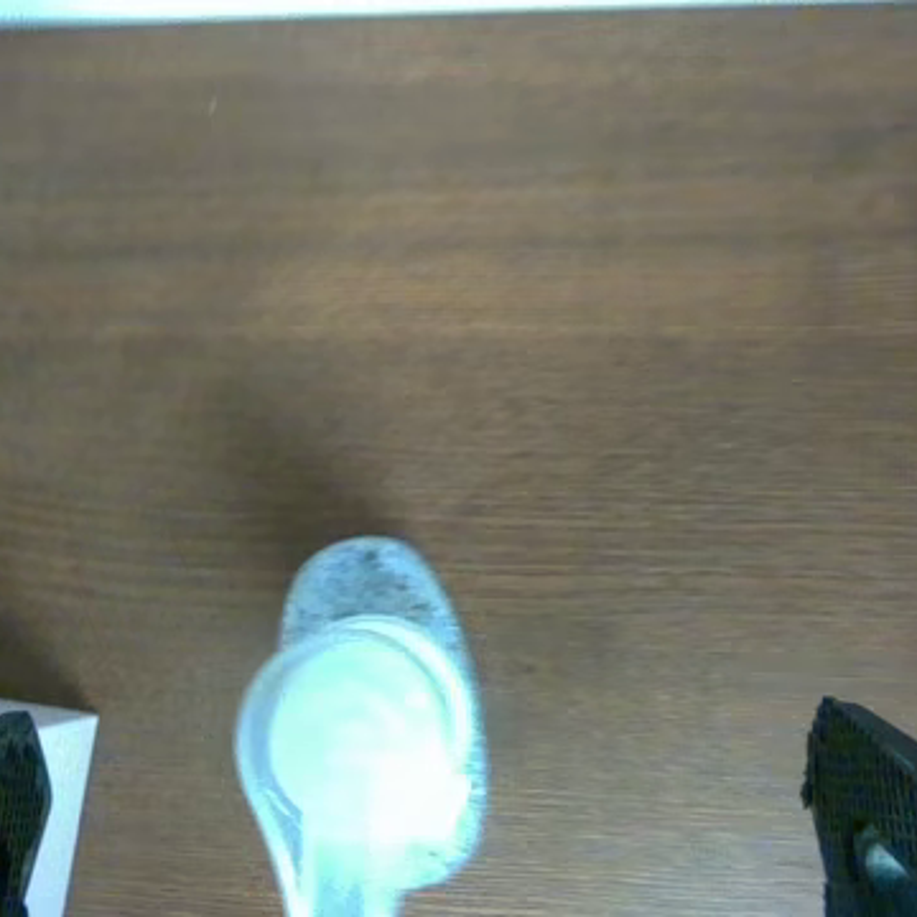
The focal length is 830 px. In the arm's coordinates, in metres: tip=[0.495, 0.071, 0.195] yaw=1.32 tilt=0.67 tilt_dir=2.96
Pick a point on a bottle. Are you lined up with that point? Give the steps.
Bottle: at (362, 727)
Where the gripper would land if lowered straight down: (410, 732)
Error right in the image ~ -0.007 m
Error up in the image ~ 0.001 m
Image right, in the arm's axes = (cos(yaw), sin(yaw)) = (cos(1.32), sin(1.32)) = (0.248, 0.969)
Image up, in the arm's axes = (-sin(yaw), cos(yaw)) = (-0.969, 0.248)
Move = error right * image right + error up * image up = -0.007 * (0.248, 0.969) + 0.001 * (-0.969, 0.248) = (-0.003, -0.007) m
Goal = tip + move = (0.495, 0.071) + (-0.003, -0.007) = (0.492, 0.064) m
Distance to move = sqrt((-0.003)**2 + (-0.007)**2) = 0.008 m
Lined up (within 0.02 m)? 0.008 < 0.02, so yes
